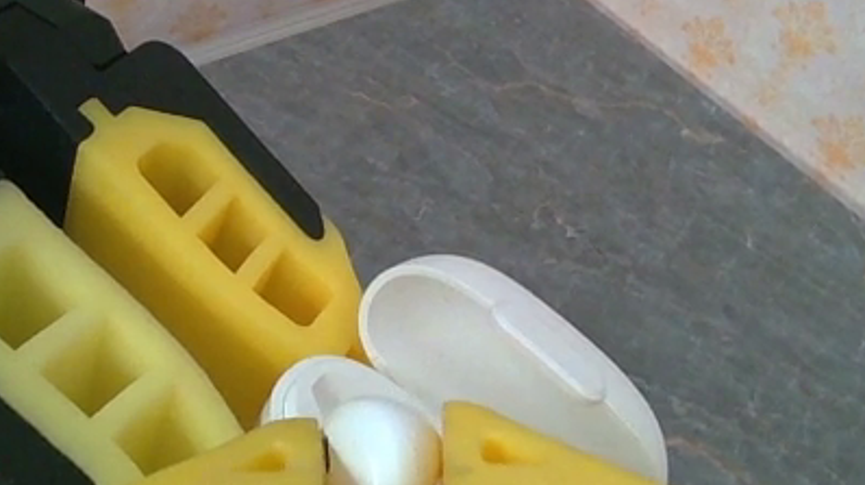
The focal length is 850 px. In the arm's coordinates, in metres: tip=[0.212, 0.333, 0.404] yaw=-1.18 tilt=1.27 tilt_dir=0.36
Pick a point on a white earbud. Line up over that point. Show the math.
White earbud: pixel (381, 466)
Where the gripper would land: (388, 454)
Gap right in the picture ≈ -0.002 m
Gap up in the picture ≈ -0.007 m
Picture right, in the arm's axes = (cos(yaw), sin(yaw)) = (cos(-1.18), sin(-1.18)) = (0.381, -0.925)
Picture up, in the arm's axes = (-sin(yaw), cos(yaw)) = (0.925, 0.381)
Move = gap right × picture right + gap up × picture up = -0.002 × (0.381, -0.925) + (-0.007) × (0.925, 0.381) = (-0.007, -0.001) m
Goal = tip + move = (0.212, 0.333) + (-0.007, -0.001) = (0.205, 0.332) m
Length of the move = √((-0.007)² + (-0.001)²) = 0.007 m
Lined up to begin with (within 0.02 m)? 0.007 < 0.02, so yes
